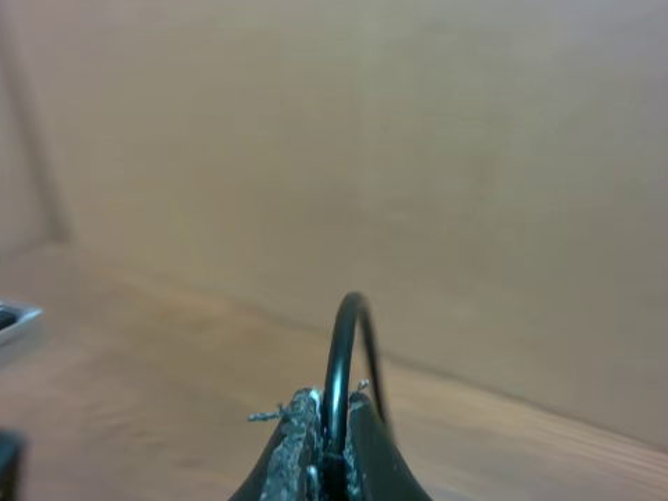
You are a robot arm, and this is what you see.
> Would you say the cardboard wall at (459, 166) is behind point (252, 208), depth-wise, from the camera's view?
no
